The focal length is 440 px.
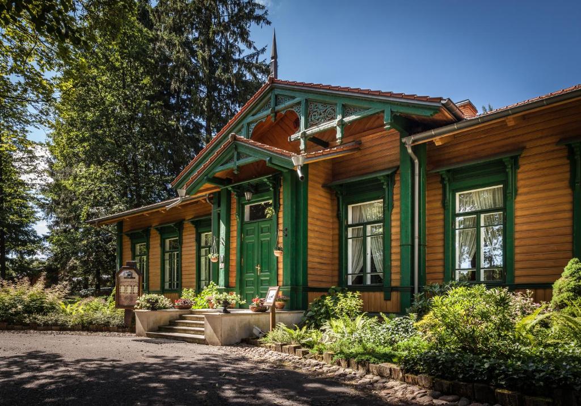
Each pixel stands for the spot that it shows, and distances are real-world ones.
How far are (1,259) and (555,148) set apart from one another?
29230mm

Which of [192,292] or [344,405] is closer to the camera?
[344,405]

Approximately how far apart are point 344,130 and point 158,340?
22.0ft

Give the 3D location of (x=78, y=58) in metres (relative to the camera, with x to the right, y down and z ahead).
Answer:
(-3.86, -2.62, 8.00)

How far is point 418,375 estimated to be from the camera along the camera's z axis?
18.3 feet

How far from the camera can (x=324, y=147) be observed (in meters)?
11.9

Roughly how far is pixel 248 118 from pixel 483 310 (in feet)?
28.3

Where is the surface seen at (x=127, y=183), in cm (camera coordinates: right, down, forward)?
(-862, -102, 2325)

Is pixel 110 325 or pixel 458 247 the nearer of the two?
pixel 458 247

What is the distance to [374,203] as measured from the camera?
35.4 feet

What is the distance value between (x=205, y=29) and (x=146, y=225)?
1308cm

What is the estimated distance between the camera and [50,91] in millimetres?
9164

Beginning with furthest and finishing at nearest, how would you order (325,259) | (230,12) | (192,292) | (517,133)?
(230,12) → (192,292) → (325,259) → (517,133)

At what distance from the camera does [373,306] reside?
1020 centimetres

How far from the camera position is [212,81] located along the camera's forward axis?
2541cm

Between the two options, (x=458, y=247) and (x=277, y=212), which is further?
(x=277, y=212)

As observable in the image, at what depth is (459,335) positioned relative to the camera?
229 inches

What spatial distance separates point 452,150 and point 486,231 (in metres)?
1.92

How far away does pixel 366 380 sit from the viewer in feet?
19.5

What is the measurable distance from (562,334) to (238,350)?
552 centimetres

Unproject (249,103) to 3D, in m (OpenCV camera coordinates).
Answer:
(-1.15, -2.77, 12.29)

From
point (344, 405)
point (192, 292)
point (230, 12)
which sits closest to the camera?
point (344, 405)

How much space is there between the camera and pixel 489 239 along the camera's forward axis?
9023mm
